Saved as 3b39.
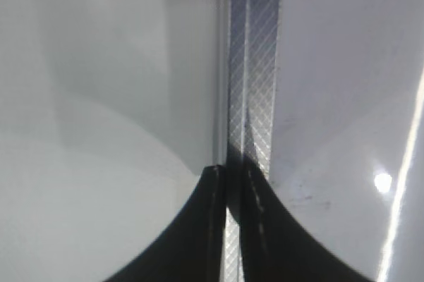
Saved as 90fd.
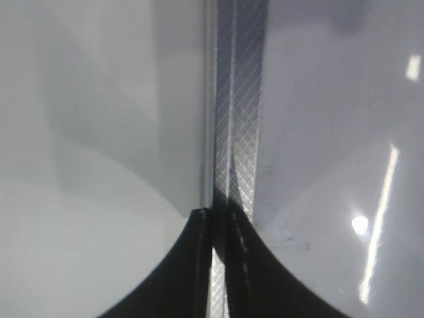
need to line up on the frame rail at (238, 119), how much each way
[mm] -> right 6, up 46
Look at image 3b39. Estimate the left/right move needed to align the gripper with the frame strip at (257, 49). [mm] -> right 7
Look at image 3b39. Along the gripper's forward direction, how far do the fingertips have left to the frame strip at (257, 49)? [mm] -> 7
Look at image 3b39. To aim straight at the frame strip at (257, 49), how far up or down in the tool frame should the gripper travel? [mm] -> up 52
